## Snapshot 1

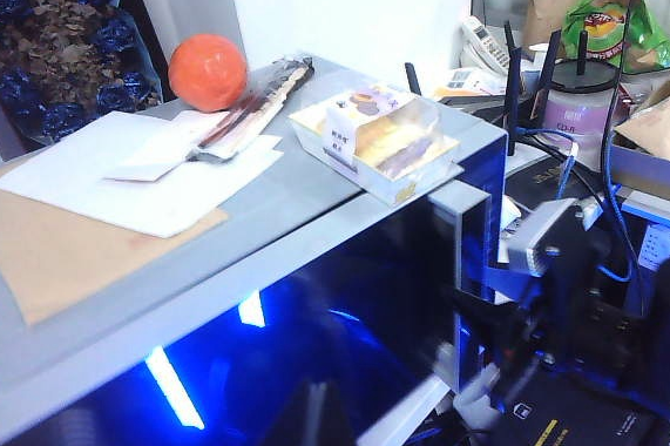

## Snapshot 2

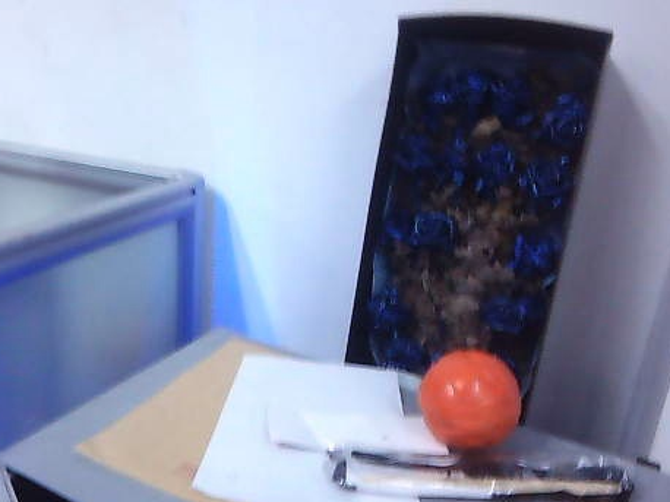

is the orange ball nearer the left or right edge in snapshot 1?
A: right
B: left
B
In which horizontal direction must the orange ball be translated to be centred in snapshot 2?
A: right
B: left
B
